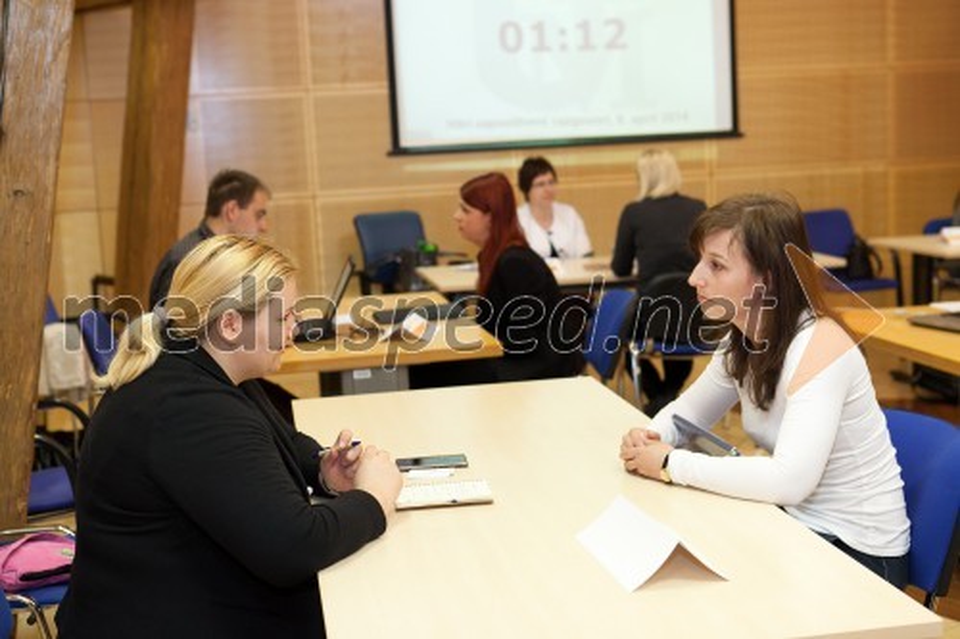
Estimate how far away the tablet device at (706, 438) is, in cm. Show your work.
Edge pixels: (672, 419), (739, 455)
Actual size across the line of sight: about 16.8 cm
Size in pixels = sqrt((739 - 672)^2 + (455 - 419)^2) = 76 px
Focal length: about 1200 px
Distance = focal length * actual size / size in pixels = 1200 * 16.8 / 76 = 265.3 cm
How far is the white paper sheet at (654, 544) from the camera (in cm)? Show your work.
Edge pixels: (619, 496), (708, 577)
Actual size across the line of sight: about 20.6 cm
Size in pixels = sqrt((708 - 619)^2 + (577 - 496)^2) = 120 px
Distance = focal length * actual size / size in pixels = 1200 * 20.6 / 120 = 206.0 cm
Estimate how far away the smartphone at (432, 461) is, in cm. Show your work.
Edge pixels: (396, 464), (467, 460)
Actual size across the line of sight: about 15.8 cm
Size in pixels = sqrt((467 - 396)^2 + (464 - 460)^2) = 71 px
Distance = focal length * actual size / size in pixels = 1200 * 15.8 / 71 = 267.0 cm
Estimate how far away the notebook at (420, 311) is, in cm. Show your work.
Edge pixels: (372, 316), (465, 309)
Actual size across the line of sight: about 37.3 cm
Size in pixels = sqrt((465 - 372)^2 + (316 - 309)^2) = 93 px
Distance = focal length * actual size / size in pixels = 1200 * 37.3 / 93 = 481.3 cm
